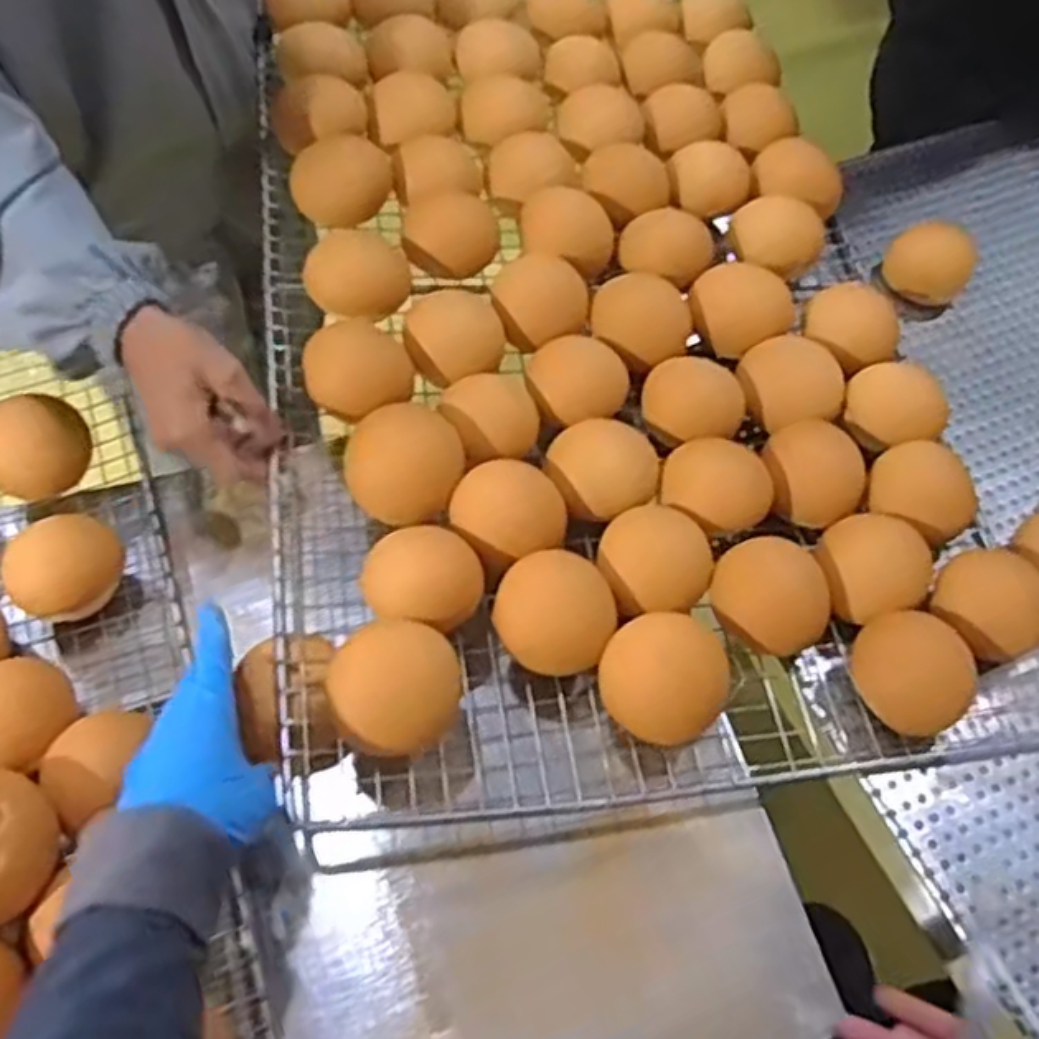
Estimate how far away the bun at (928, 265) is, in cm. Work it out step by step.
Opposite edges: (880, 265), (977, 264)
Physical size ≈ 9.0 cm
Size in the image = √((977 − 880)² + (265 − 264)²) = 97 px
Focal length ≈ 980 px
Distance from the camera = focal length × physical size / size in the image = 980 × 9.0 / 97 = 90.9 cm
